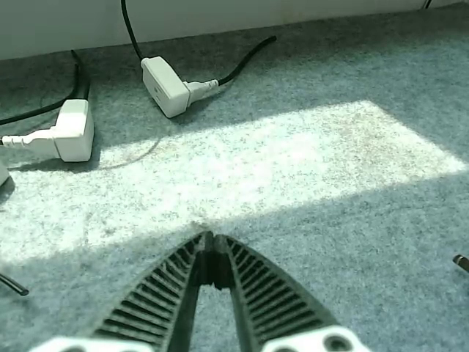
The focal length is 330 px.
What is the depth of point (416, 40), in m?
0.403
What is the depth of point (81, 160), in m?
0.263
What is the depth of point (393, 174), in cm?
25.6
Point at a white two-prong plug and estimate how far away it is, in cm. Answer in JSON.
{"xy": [173, 94], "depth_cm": 28.3}
